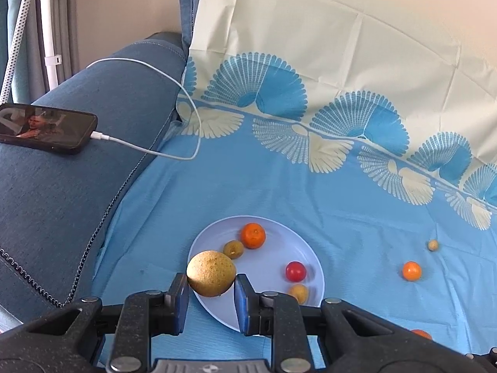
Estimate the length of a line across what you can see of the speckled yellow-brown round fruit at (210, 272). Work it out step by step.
Actual span ≈ 2.2 cm
Edge pixels: (193, 289), (227, 256)
Apparent span = sqrt((227 - 193)^2 + (289 - 256)^2) = 47 px
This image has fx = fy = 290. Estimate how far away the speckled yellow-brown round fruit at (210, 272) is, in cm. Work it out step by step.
Distance from the camera = focal length * actual span / apparent span = 290 * 2.2 / 47 = 13.6 cm
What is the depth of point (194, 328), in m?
0.331
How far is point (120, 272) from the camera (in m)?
0.368
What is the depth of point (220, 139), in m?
0.635
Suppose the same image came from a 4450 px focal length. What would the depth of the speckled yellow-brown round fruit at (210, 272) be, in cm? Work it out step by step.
Distance from the camera = focal length * actual span / apparent span = 4450 * 2.2 / 47 = 208.3 cm
